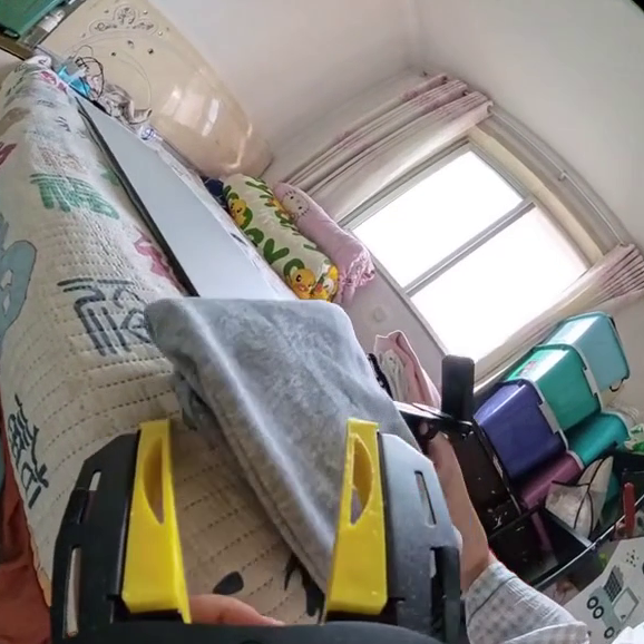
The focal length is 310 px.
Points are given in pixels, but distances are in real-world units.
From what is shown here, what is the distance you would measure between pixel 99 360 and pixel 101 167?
28.04 inches

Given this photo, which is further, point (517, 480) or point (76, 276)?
point (517, 480)

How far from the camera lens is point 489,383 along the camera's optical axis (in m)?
2.94

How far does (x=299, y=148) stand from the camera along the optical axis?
438.2 centimetres

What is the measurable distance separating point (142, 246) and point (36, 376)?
0.32 metres

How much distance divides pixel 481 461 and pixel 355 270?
213.2 centimetres

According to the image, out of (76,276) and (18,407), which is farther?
(76,276)

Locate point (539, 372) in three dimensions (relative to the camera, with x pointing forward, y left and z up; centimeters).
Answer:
(239.6, -189.6, -30.0)

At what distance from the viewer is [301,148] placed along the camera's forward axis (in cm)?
436.6

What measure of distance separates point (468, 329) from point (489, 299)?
1.631 ft

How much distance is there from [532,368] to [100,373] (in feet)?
10.54

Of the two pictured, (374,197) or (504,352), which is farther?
(374,197)

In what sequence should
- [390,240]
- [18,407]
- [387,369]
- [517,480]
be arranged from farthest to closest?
[390,240] > [517,480] > [387,369] > [18,407]

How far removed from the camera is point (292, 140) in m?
4.45

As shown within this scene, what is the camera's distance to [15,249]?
1.017 ft

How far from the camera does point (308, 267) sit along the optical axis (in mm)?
2867

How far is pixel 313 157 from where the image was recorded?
422.4 cm

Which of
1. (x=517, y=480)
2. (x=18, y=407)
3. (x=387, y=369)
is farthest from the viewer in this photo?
(x=517, y=480)

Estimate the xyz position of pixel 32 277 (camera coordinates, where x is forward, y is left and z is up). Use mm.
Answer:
(288, 348, 84)

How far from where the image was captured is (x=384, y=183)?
13.766 feet

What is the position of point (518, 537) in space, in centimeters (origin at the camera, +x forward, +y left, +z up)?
(186.3, -168.3, -152.6)

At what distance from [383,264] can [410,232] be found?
2.013 feet

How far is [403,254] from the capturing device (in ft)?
13.79
